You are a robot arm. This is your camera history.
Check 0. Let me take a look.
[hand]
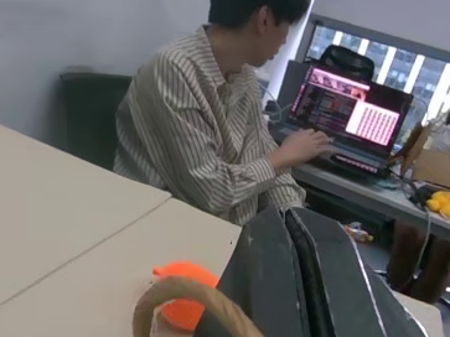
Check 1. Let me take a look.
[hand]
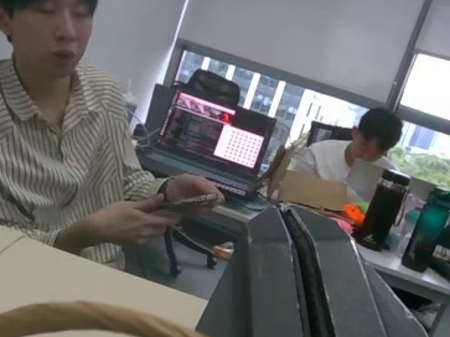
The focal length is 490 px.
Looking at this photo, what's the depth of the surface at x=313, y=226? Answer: Approximately 8.1 centimeters
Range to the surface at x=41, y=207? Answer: Approximately 96.8 centimeters
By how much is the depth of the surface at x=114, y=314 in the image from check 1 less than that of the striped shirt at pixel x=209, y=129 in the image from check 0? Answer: 99.0 centimeters
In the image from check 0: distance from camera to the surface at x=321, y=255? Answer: Approximately 7.3 centimeters
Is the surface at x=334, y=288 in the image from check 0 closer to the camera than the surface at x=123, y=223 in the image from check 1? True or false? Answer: True
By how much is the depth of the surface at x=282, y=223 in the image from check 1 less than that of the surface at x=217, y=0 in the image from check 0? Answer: 96.8 centimeters
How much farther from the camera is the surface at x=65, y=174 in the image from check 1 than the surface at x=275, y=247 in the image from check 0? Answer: 91.4 centimeters
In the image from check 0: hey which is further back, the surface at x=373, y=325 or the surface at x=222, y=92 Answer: The surface at x=222, y=92
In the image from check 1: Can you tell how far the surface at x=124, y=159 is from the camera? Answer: Approximately 113.8 centimeters
